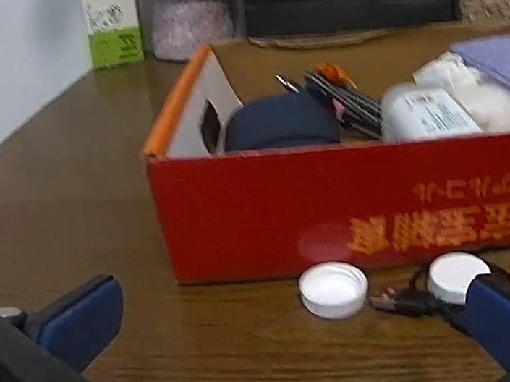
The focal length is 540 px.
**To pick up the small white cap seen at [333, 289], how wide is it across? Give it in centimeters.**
I'd estimate 3.1 centimeters.

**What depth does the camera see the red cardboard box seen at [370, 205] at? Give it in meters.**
0.242 meters or so.

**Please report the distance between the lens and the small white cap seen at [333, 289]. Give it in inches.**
The small white cap seen at [333, 289] sits about 9.5 inches away.

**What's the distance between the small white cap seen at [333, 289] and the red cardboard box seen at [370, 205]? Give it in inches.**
About 1.7 inches, straight-line.

